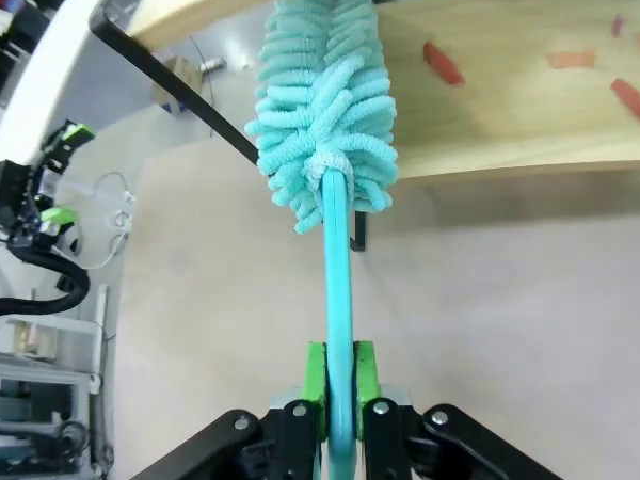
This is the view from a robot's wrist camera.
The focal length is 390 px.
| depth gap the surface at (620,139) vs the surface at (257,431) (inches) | 4.6 |
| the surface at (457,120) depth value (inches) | 10.5 |
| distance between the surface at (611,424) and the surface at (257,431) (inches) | 15.2 |
